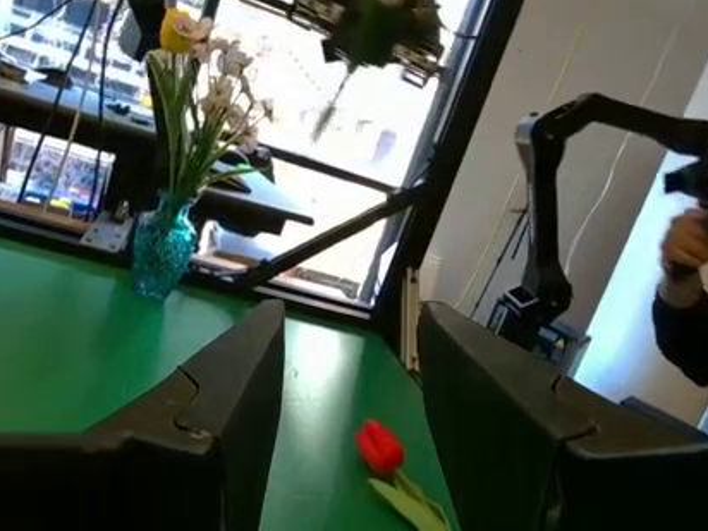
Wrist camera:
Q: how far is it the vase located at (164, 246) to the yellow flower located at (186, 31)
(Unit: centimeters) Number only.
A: 26.9
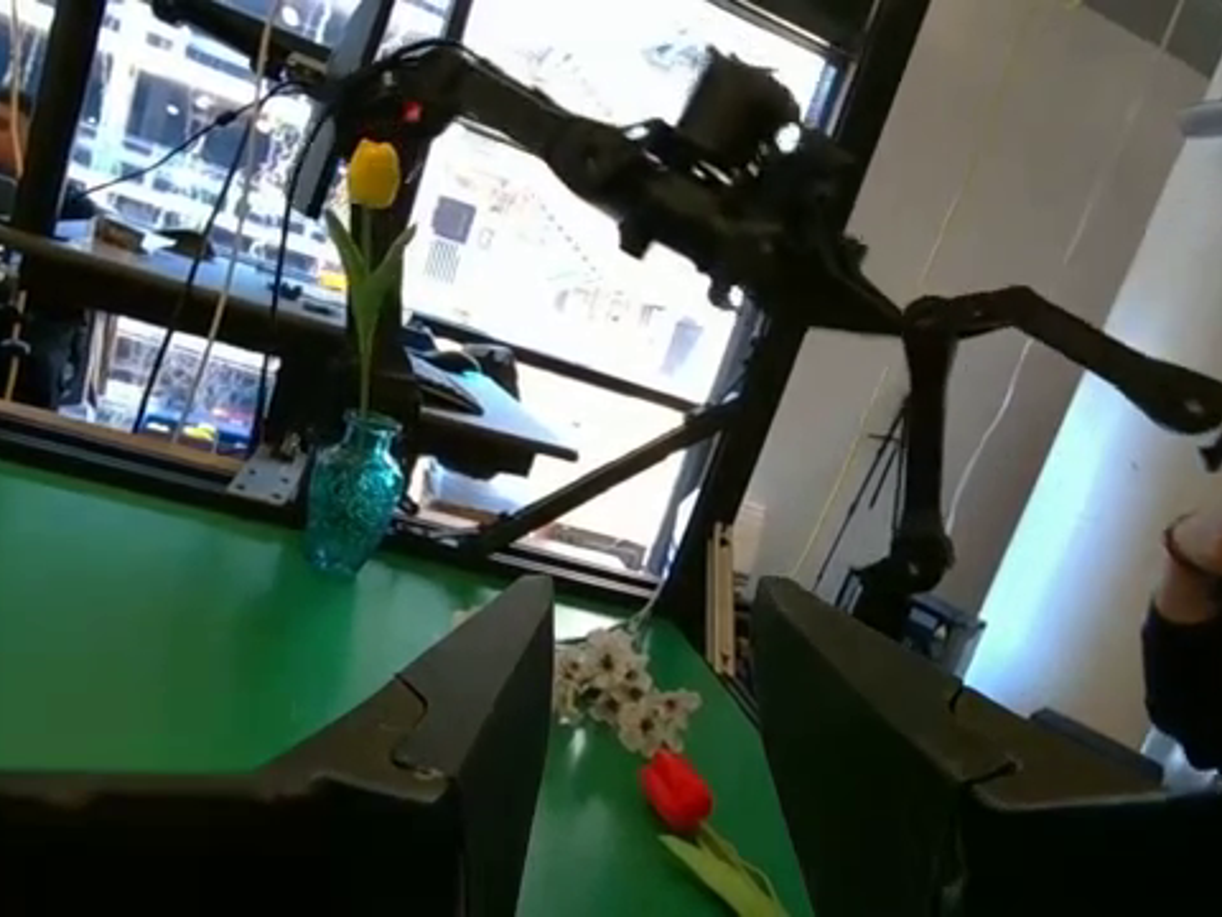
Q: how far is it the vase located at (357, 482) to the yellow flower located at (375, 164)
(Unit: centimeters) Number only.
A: 26.6
